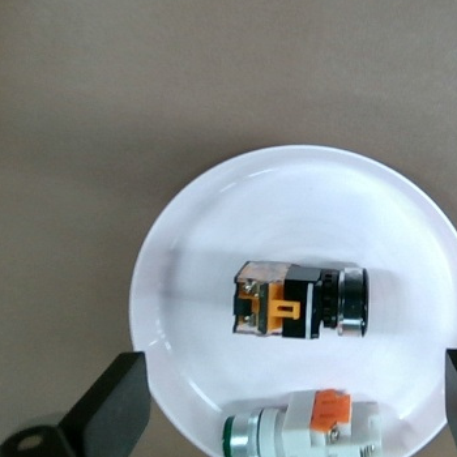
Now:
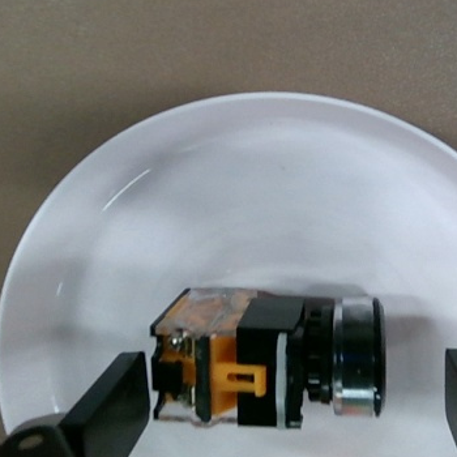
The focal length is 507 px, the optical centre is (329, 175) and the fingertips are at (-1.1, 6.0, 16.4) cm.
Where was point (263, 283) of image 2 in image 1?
[294, 259]
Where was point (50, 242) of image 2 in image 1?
[167, 227]
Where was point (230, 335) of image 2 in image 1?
[280, 283]
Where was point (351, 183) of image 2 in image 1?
[352, 200]
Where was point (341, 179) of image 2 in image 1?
[346, 197]
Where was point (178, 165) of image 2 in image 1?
[246, 184]
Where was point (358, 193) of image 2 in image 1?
[356, 206]
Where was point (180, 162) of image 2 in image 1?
[248, 183]
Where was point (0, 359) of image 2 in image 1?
[134, 300]
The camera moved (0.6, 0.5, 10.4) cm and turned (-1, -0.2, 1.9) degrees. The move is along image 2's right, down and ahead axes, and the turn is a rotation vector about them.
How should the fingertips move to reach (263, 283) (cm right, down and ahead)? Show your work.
Match in image 1: (294, 259)
Lens distortion: small
Corrected for the turn = (294, 259) rotated by (1, 0.2, -1.9) degrees = (299, 251)
Parallax in x = 299 - 263 = 36 px
Pixels from centre = 299 - 329 = -30 px
Depth = (focal length · move right - pixels from centre · move ahead) / parallax = (507 · 0.6 - (-30) · 10.4) / 36 = (304.2 - (-312)) / 36 = 616.2 / 36 = 17.1 cm
Right of the camera = (x - centre x) · depth / focal length = (263 - 329) · 17.1 / 507 = -2.2 cm
Down from the camera = (y - centre y) · depth / focal length = (283 - 175) · 17.1 / 507 = 3.6 cm
Offset = (right, down, depth) - fingertips = (-2.2, 3.6, 17.1) - (-1.1, 6.0, 16.4) = (-1.1, -2.4, 0.7) cm
Between the fingers? no
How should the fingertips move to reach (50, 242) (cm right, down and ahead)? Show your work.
Match in image 1: (167, 227)
Lens distortion: small
Corrected for the turn = (167, 227) rotated by (1, 0.2, -1.9) degrees = (171, 223)
Parallax in x = 171 - 50 = 121 px
Pixels from centre = 171 - 329 = -158 px
Depth = (focal length · move right - pixels from centre · move ahead) / parallax = (507 · 0.6 - (-158) · 10.4) / 121 = (304.2 - (-1643.2)) / 121 = 1947.4 / 121 = 16.1 cm
Right of the camera = (x - centre x) · depth / focal length = (50 - 329) · 16.1 / 507 = -8.9 cm
Down from the camera = (y - centre y) · depth / focal length = (242 - 175) · 16.1 / 507 = 2.1 cm
Offset = (right, down, depth) - fingertips = (-8.9, 2.1, 16.1) - (-1.1, 6.0, 16.4) = (-7.8, -3.9, -0.3) cm
Between the fingers? no
